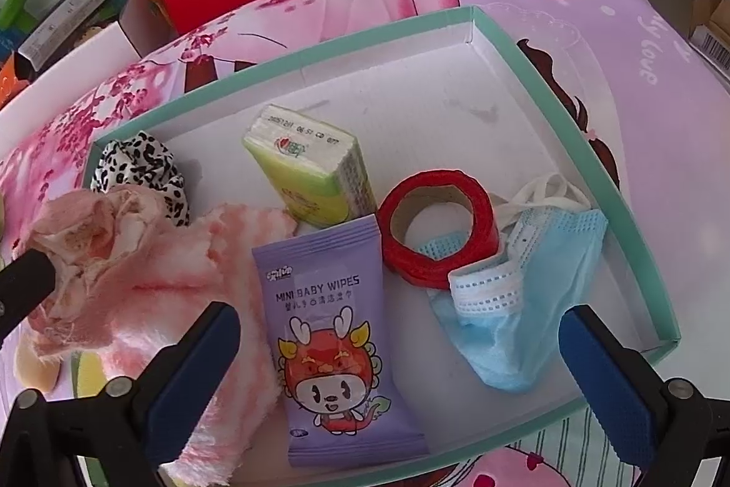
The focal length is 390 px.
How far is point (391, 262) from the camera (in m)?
0.159
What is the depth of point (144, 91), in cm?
26.7
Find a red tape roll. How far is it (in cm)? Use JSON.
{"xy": [440, 227], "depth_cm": 18.0}
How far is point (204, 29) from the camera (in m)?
0.300
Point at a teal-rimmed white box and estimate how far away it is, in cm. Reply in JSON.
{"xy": [557, 119], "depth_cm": 18.6}
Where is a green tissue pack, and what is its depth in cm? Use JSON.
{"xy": [315, 171], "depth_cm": 13.4}
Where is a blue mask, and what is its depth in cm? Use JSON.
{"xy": [521, 302], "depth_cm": 11.8}
